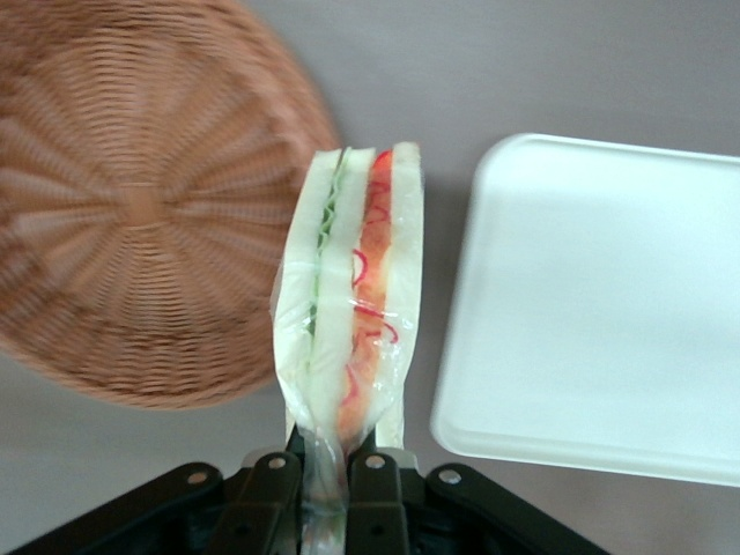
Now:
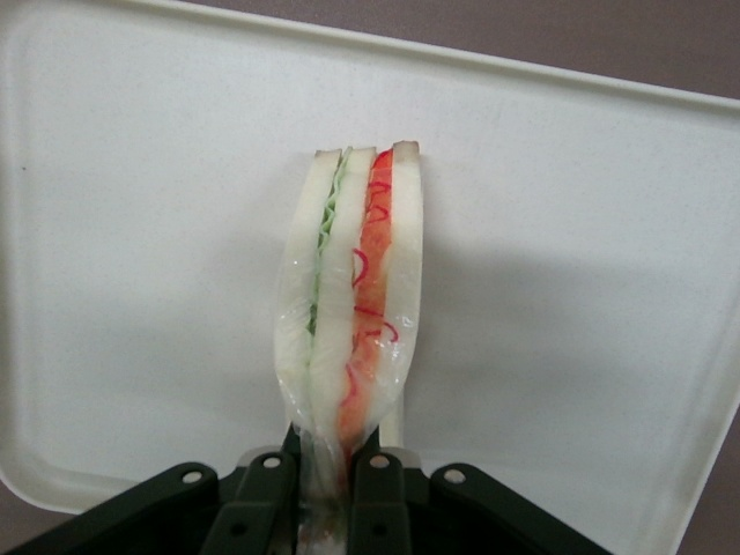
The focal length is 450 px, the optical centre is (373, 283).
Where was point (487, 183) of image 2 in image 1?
out of view
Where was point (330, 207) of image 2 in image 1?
moved
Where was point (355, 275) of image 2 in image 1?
moved
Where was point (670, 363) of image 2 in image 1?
out of view
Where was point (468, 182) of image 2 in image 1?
out of view
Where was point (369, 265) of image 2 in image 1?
moved
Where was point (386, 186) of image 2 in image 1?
moved
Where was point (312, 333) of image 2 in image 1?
moved
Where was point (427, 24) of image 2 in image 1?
out of view
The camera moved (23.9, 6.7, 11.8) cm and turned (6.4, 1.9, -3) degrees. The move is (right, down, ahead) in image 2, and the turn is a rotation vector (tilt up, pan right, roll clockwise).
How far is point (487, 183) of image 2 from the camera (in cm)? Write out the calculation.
Match in image 1: out of view, so can't triangulate
Depth ≈ 20.9 cm
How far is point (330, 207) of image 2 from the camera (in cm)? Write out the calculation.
Match in image 1: it moved, so can't triangulate
Depth ≈ 16.7 cm
